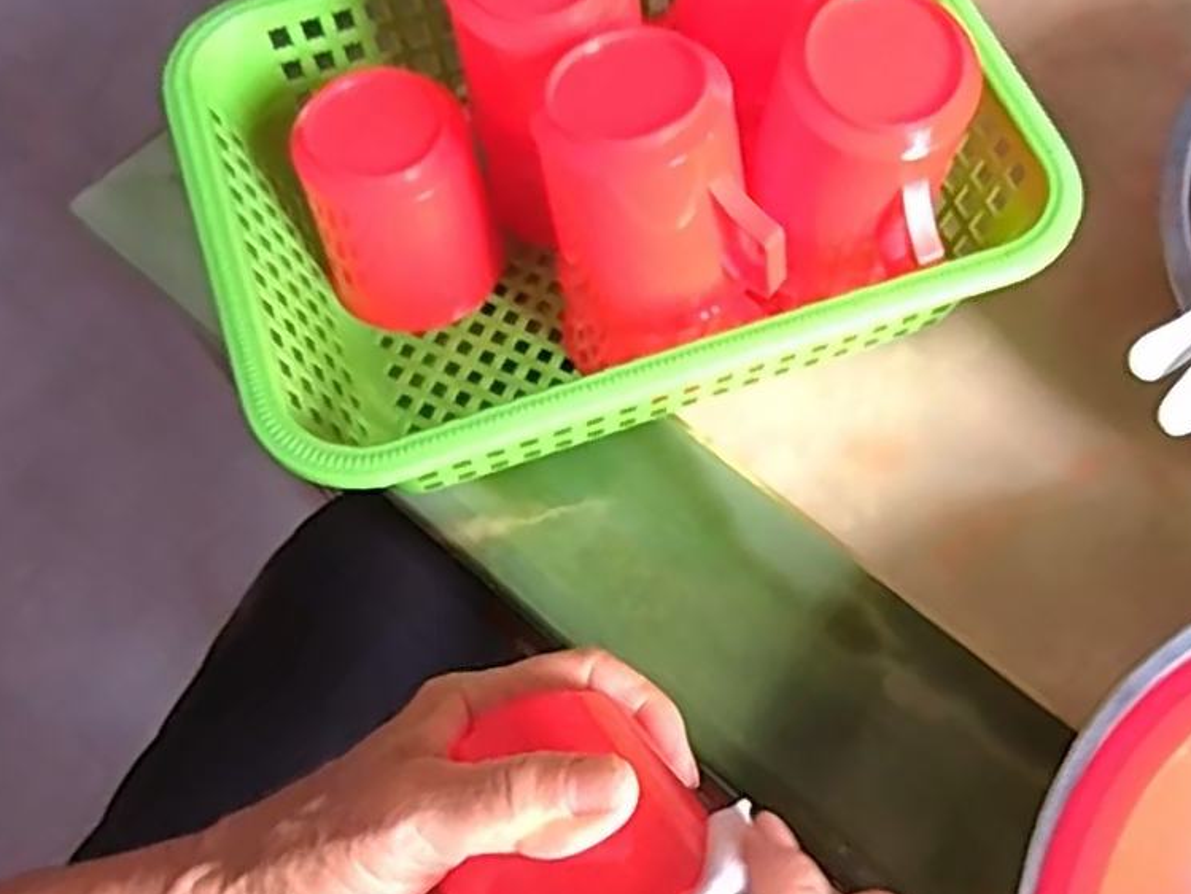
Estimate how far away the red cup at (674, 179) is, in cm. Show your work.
Edge pixels: (595, 38), (689, 342)
Real size ≈ 11.1 cm
Apparent size = sqrt((689 - 595)^2 + (342 - 38)^2) = 318 px
Focal length ≈ 1030 px
Depth = focal length * real size / apparent size = 1030 * 11.1 / 318 = 36.0 cm
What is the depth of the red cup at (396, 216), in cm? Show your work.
Edge pixels: (356, 69), (443, 328)
Real size ≈ 10.7 cm
Apparent size = sqrt((443 - 356)^2 + (328 - 69)^2) = 273 px
Depth = focal length * real size / apparent size = 1030 * 10.7 / 273 = 40.4 cm
